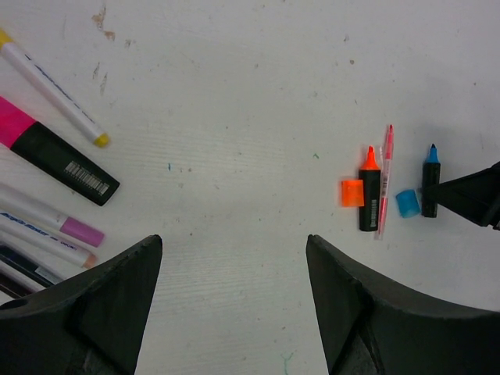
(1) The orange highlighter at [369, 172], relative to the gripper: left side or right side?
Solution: right
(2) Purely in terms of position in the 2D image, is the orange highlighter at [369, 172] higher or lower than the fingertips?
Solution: higher
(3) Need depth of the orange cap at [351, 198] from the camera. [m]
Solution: about 0.347 meters
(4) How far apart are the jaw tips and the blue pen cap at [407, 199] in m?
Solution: about 0.311 meters
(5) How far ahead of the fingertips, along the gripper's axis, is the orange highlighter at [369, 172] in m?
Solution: about 0.169 meters
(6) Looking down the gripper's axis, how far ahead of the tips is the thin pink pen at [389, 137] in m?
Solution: about 0.223 meters
